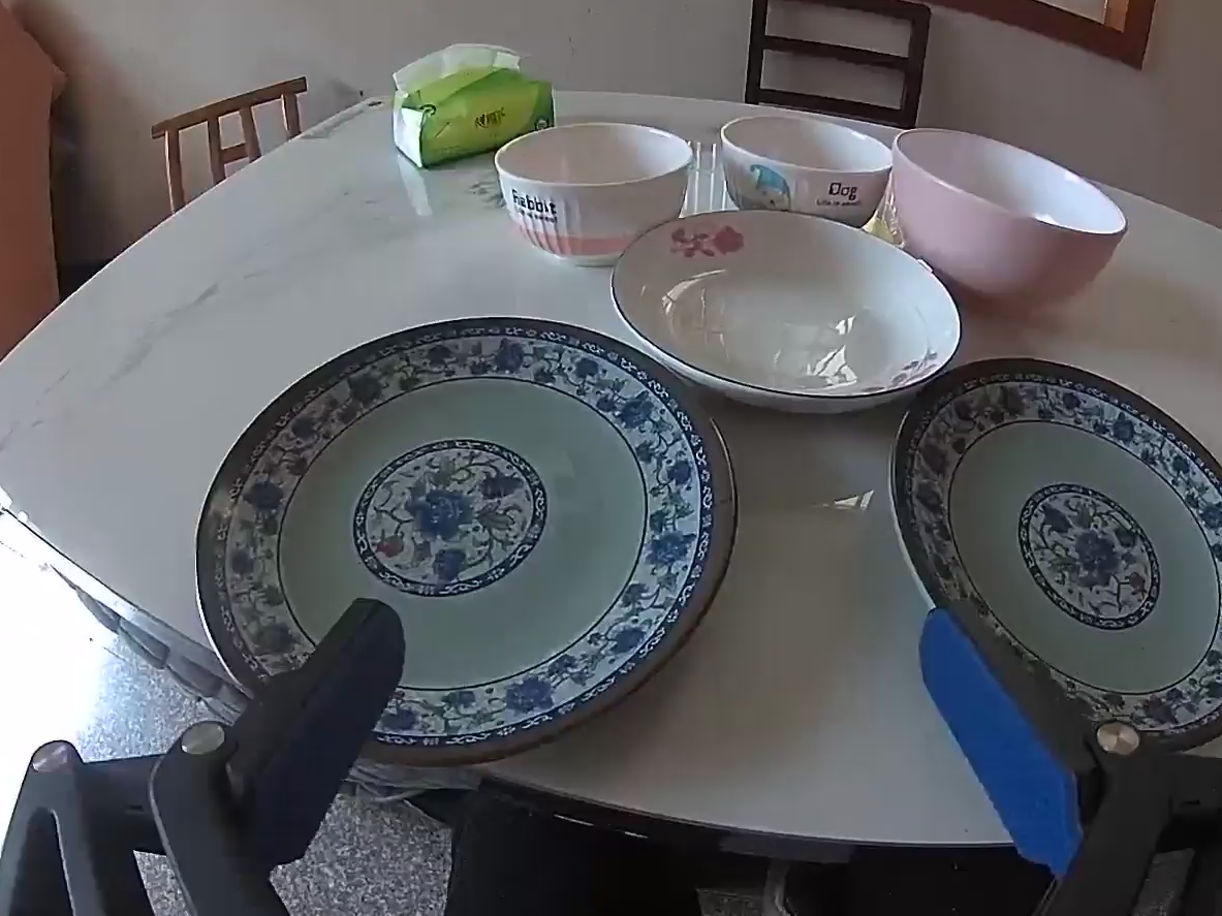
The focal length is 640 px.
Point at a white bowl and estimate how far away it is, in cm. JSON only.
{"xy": [581, 187], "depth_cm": 30.1}
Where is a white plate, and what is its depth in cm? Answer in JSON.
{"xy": [800, 313], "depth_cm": 33.0}
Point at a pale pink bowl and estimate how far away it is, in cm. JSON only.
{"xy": [1006, 224], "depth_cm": 26.5}
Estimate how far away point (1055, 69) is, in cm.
95.1
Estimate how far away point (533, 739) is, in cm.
14.3
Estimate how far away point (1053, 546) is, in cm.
20.9
